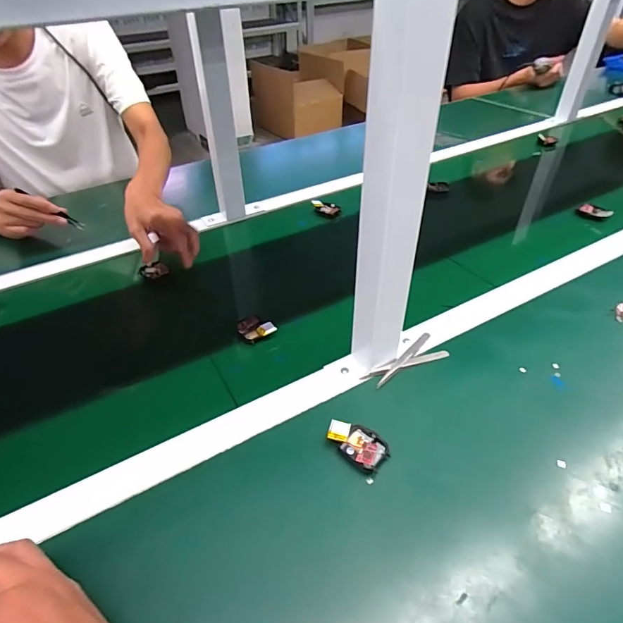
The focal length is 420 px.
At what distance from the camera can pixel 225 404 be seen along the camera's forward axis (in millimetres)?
464

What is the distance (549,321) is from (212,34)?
1.968ft

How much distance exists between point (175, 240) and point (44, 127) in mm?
476

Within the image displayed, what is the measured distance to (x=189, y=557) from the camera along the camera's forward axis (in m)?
0.43

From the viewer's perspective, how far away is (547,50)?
4.818 feet

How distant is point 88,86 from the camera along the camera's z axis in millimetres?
814

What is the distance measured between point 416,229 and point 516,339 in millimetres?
231

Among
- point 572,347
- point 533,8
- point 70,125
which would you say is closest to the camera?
point 572,347

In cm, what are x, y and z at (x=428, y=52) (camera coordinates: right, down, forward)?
(8.0, -17.8, 28.5)

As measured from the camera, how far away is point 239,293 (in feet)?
2.91

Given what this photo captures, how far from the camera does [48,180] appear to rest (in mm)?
876

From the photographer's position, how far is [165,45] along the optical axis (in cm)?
165.1

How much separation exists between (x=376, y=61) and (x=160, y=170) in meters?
0.56

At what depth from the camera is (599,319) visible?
548 millimetres

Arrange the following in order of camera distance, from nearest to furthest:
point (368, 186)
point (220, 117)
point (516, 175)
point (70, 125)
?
1. point (368, 186)
2. point (220, 117)
3. point (70, 125)
4. point (516, 175)

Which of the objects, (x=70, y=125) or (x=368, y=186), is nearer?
(x=368, y=186)

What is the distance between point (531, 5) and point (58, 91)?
4.892 ft

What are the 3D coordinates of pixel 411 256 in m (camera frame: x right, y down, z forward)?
(0.096, -0.053, 0.405)

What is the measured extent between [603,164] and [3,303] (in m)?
2.36

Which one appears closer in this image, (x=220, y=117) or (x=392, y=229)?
(x=392, y=229)

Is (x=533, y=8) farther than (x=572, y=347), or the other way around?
(x=533, y=8)

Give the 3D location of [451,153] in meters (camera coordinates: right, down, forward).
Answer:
(0.335, -0.379, 1.010)

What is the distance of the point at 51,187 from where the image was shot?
886mm
